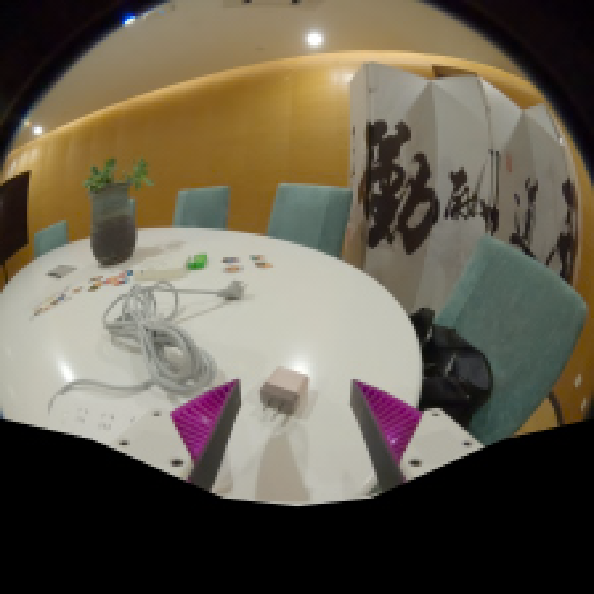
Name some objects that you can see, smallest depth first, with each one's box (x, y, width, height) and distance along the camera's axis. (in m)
beige power adapter: [260, 366, 48, 48], 0.223 m
gray power cable: [48, 281, 196, 133], 0.261 m
black backpack: [411, 308, 82, 119], 0.334 m
white power strip: [133, 268, 53, 13], 0.511 m
green plastic object: [188, 255, 19, 15], 0.578 m
teal chair: [268, 183, 85, 74], 1.141 m
teal chair: [172, 186, 59, 42], 1.485 m

